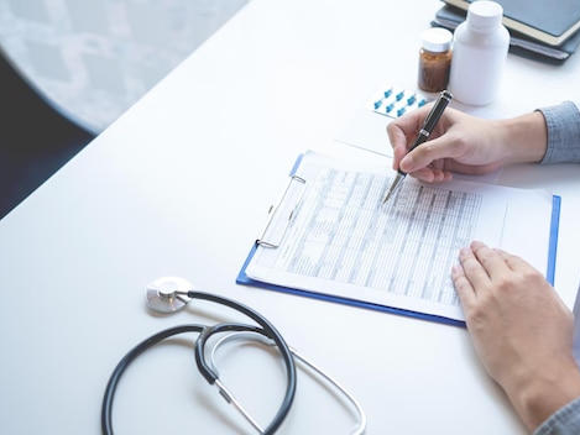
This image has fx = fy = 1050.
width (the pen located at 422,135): 10 mm
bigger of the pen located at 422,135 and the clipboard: The clipboard
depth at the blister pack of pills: 1250 mm
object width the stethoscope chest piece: 46 mm
